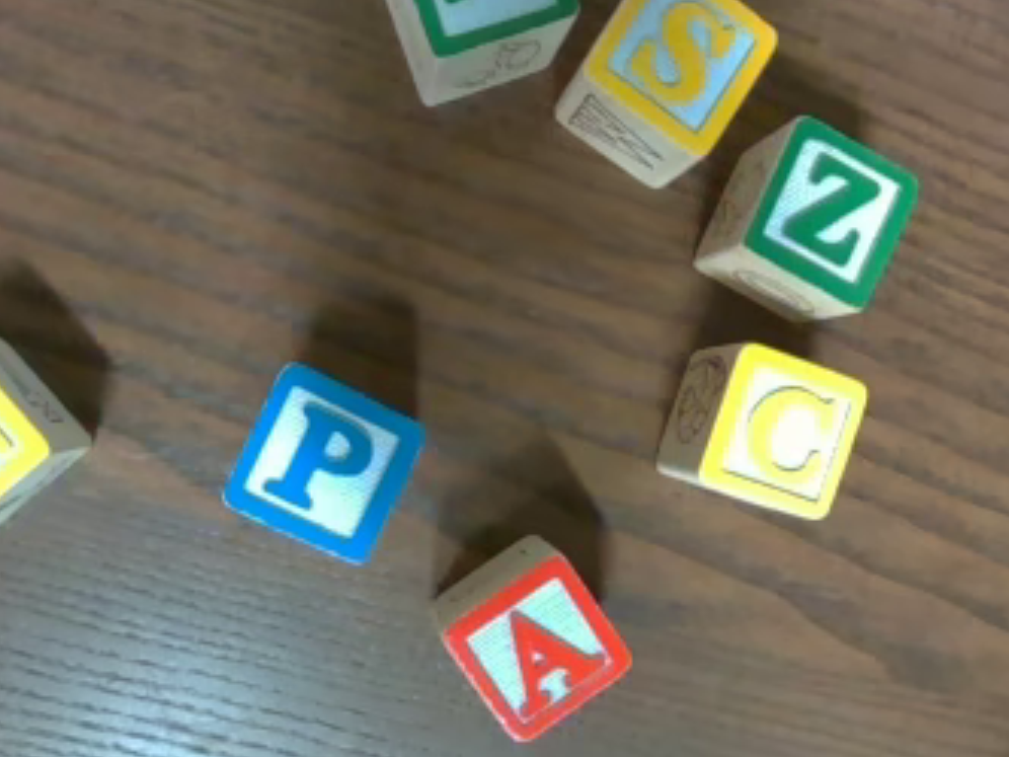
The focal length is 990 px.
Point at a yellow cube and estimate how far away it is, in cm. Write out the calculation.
Position in the image: (767, 418)
Edges: (740, 496), (786, 357)
Span in the image = sqrt((786 - 740)**2 + (496 - 357)**2) = 146 px
True span ~ 3.0 cm
Distance = focal length * true span / span in the image = 990 * 3.0 / 146 = 20.3 cm
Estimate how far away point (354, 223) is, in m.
0.215
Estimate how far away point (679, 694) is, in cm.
23.6
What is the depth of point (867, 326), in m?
0.234
